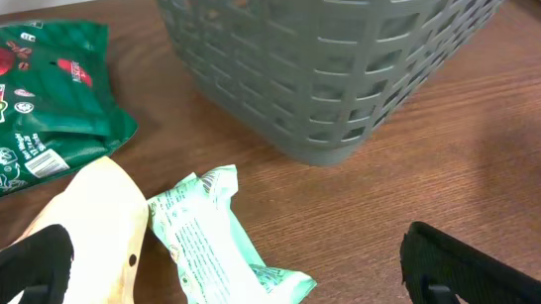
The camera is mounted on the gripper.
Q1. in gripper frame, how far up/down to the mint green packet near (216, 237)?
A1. down 7.1 centimetres

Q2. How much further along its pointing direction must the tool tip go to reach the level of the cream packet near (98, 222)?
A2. ~9.1 centimetres

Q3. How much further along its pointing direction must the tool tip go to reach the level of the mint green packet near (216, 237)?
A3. ~7.4 centimetres

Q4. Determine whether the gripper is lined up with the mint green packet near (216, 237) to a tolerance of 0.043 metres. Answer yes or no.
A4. no

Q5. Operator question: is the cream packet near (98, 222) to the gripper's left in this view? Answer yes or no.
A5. yes

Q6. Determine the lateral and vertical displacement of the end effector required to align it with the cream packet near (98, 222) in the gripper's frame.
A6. left 9.7 centimetres, down 7.6 centimetres

